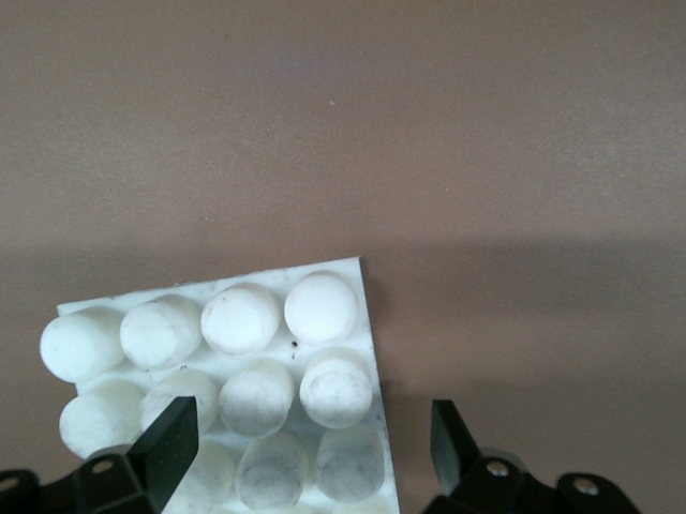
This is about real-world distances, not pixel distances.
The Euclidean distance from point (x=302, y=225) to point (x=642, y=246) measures 5 in.
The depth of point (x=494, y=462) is 4 in.
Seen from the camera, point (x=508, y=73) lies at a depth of 6 in.
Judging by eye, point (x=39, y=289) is 7 in from the camera.
